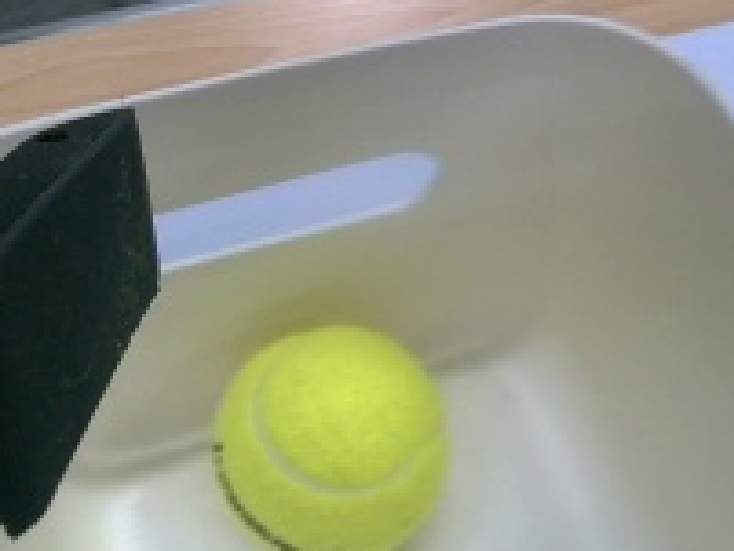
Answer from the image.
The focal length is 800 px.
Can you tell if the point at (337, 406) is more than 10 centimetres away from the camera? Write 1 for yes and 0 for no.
1

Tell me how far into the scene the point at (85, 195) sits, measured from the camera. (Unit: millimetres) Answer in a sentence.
The point at (85, 195) sits 84 millimetres from the camera.

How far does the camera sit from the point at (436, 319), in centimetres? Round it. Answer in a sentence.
The point at (436, 319) sits 26 centimetres from the camera.

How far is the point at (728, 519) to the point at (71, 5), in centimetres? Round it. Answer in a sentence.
The actual distance between the point at (728, 519) and the point at (71, 5) is close to 133 centimetres.

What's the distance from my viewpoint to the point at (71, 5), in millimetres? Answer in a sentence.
The estimated depth of the point at (71, 5) from the camera is 1296 millimetres.

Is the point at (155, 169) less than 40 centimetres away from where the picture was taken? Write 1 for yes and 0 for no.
1

